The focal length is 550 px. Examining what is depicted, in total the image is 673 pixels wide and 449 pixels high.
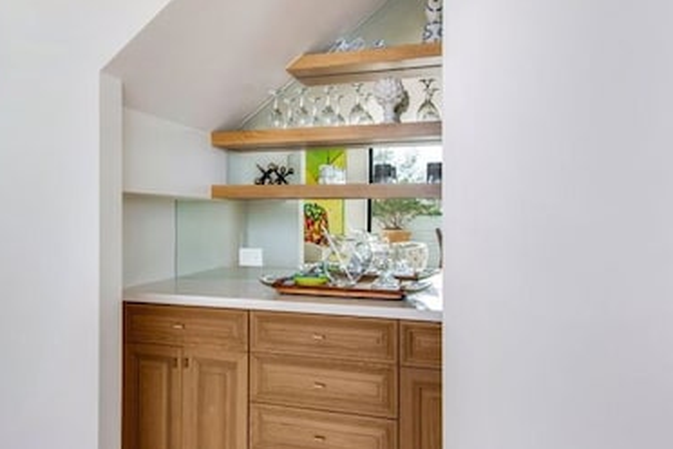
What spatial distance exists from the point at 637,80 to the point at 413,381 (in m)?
1.37

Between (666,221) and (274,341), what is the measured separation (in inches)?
59.6

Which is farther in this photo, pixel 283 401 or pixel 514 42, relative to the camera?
pixel 283 401

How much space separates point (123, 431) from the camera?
236cm

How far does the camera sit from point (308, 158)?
3.12 meters

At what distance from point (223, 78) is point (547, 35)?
1624 millimetres

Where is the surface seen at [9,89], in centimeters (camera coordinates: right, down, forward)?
(-119, -49, 184)

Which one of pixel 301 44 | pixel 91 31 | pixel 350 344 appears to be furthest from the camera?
pixel 301 44

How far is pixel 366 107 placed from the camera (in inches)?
120

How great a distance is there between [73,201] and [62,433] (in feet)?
2.65

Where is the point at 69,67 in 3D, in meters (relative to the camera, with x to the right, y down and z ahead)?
(-0.93, -0.54, 1.79)

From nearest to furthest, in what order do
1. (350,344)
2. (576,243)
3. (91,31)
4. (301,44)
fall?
(576,243) < (91,31) < (350,344) < (301,44)

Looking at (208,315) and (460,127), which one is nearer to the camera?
(460,127)

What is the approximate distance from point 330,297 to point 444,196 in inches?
46.7

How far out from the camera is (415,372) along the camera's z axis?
2.17 meters

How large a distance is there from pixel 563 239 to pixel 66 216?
1505mm

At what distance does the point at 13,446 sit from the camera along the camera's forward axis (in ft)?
6.00

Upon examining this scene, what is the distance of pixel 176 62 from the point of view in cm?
207

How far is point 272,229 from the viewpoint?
329cm

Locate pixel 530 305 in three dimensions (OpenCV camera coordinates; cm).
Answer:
(38, 16, 121)

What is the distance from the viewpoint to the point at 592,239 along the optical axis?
1.17 meters

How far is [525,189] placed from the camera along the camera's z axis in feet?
3.98

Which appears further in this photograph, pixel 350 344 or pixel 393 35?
pixel 393 35
